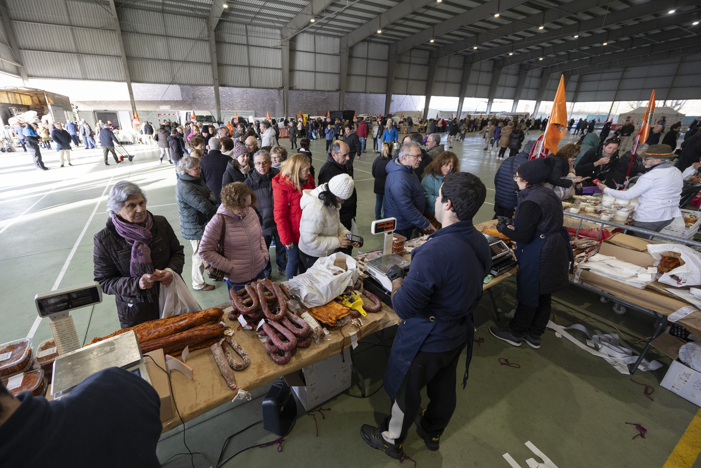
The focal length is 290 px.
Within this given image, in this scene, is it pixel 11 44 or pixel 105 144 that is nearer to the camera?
pixel 105 144

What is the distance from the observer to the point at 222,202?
2.62 meters

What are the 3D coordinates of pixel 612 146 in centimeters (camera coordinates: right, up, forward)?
(543, 181, 607)

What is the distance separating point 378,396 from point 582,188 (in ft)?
21.1

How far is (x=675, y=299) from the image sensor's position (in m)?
2.75

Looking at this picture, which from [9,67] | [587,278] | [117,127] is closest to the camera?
[587,278]

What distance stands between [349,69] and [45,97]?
20.4 m

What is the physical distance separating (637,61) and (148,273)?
141 feet

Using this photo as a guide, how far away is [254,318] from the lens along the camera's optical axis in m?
2.10

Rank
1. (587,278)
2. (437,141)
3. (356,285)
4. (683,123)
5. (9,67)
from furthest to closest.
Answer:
(683,123)
(9,67)
(437,141)
(587,278)
(356,285)

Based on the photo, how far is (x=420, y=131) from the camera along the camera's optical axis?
26.7m

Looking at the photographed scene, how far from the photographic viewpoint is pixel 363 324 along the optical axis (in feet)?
7.23

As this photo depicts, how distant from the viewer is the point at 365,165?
12.6m

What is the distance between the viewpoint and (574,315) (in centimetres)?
383

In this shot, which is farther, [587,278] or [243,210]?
[587,278]

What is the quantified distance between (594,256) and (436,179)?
2.09m

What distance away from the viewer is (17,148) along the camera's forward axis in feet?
54.6

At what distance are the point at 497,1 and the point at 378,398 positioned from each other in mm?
19980

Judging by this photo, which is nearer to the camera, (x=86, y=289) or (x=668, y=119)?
(x=86, y=289)

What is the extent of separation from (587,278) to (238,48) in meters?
25.4

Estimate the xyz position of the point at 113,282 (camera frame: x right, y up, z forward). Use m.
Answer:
(-1.72, -0.35, 2.12)

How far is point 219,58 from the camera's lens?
21.1m

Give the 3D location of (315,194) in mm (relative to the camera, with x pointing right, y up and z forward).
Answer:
(-337, 382, 2842)
